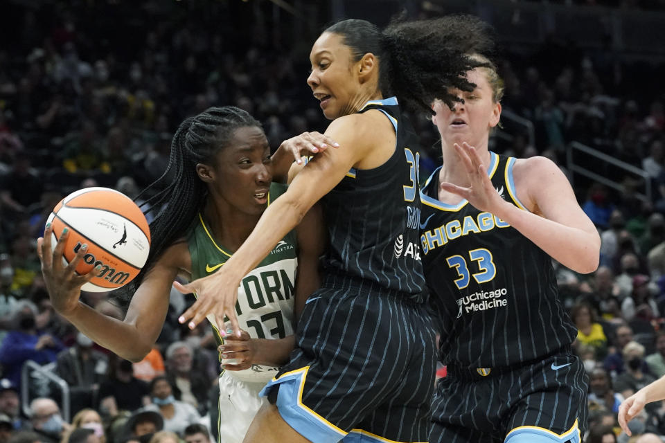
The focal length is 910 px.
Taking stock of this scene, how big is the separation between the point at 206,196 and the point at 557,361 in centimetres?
153

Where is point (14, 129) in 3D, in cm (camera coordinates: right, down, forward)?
(-437, -127, 1241)

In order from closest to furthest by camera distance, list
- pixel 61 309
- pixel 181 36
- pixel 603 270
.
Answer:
pixel 61 309 → pixel 603 270 → pixel 181 36

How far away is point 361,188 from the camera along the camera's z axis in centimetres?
305

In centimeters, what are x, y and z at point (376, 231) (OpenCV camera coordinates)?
(15, 3, 307)

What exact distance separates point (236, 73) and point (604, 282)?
23.4 feet

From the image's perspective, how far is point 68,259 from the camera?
9.70 feet

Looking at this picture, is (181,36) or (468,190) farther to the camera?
(181,36)

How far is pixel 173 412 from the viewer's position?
7508 millimetres

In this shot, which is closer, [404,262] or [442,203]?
[404,262]

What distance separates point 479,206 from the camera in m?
3.33

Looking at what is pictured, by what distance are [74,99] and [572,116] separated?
352 inches

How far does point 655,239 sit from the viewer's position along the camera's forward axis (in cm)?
1292

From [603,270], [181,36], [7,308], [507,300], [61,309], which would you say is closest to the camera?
[61,309]

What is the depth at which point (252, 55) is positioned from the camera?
621 inches

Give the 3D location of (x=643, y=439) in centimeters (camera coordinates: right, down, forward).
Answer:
(224, 157, 652)

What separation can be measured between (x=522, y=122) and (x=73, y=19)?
25.7 feet

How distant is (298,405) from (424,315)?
0.60 m

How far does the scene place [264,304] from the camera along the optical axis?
3.33m

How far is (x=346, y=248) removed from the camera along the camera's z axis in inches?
121

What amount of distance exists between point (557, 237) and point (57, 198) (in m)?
7.63

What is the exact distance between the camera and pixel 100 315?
3.05 meters

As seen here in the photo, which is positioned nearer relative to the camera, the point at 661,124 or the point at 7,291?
the point at 7,291
